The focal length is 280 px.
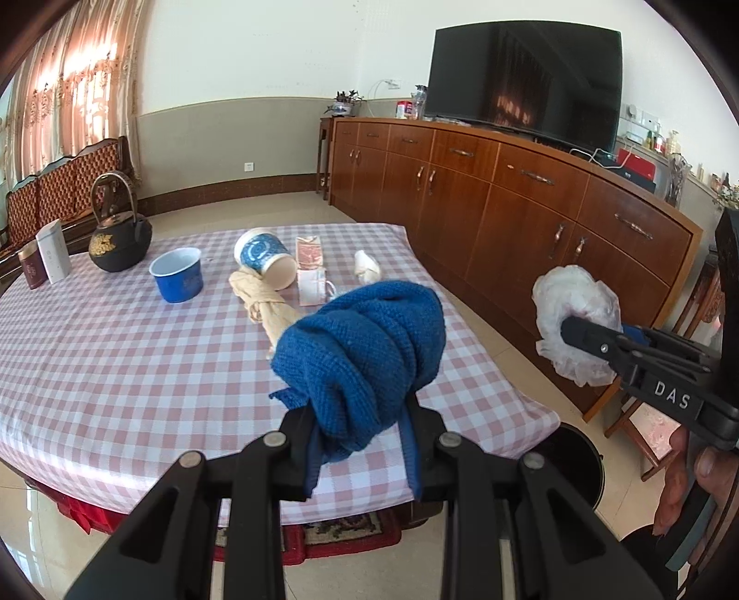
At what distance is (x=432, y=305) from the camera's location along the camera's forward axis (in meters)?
0.12

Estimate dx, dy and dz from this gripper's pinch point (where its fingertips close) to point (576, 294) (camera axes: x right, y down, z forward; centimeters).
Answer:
(13.8, -4.8, 1.3)

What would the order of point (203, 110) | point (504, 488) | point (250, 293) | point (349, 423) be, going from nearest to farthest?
1. point (504, 488)
2. point (349, 423)
3. point (250, 293)
4. point (203, 110)

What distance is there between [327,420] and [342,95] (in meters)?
2.66

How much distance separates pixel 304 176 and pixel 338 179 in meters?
0.67

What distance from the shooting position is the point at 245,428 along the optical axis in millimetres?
210

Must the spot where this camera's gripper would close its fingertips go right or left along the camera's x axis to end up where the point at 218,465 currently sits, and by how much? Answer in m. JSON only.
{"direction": "left", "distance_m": 0.042}

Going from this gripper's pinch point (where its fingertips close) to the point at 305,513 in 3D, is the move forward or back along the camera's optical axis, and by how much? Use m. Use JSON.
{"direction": "forward", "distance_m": 0.063}

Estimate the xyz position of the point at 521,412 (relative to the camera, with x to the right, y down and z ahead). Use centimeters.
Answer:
(16.1, 9.8, 23.9)

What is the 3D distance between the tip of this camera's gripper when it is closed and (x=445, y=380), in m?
0.17

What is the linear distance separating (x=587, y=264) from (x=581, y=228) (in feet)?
0.37

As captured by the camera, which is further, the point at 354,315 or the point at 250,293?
the point at 250,293

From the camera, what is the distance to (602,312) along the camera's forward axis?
0.13 m

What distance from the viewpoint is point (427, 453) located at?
0.07 meters

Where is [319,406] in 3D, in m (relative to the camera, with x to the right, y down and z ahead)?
(-0.013, 0.029, 0.086)

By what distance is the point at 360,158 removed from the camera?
5.515 feet

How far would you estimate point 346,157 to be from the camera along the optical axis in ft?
6.07

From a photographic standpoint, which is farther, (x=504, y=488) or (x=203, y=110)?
(x=203, y=110)

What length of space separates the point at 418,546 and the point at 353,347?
0.63 m

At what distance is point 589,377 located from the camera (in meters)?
0.14

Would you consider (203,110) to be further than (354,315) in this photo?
Yes

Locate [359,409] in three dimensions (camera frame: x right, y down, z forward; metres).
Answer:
(-0.001, 0.030, 0.087)

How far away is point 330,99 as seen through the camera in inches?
81.97

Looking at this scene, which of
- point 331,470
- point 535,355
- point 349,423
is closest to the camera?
point 349,423

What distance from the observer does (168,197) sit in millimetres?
1972

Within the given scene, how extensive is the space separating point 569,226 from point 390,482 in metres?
0.92

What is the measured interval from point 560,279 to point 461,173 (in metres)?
1.09
